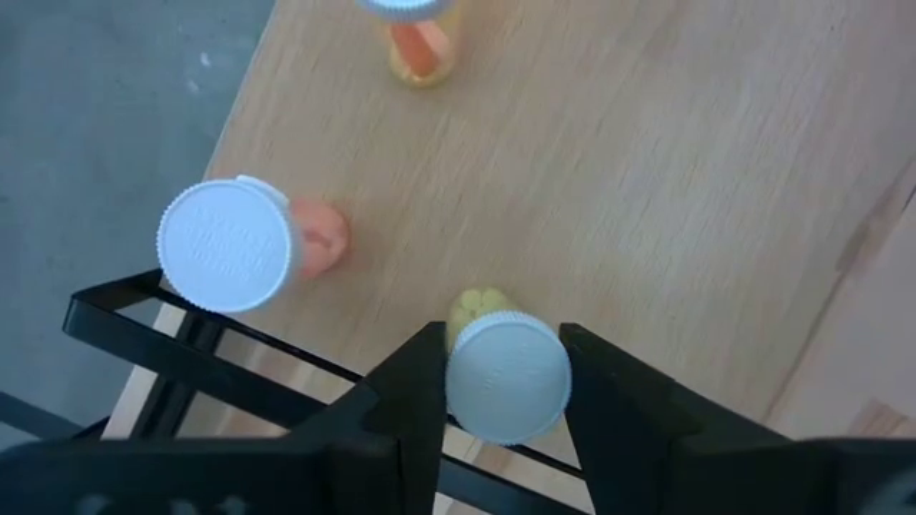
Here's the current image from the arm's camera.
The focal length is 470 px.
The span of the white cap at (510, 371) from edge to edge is 2.5 cm.
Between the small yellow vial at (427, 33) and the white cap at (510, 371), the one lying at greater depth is the small yellow vial.
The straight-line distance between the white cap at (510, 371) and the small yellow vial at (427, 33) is 9.7 cm.
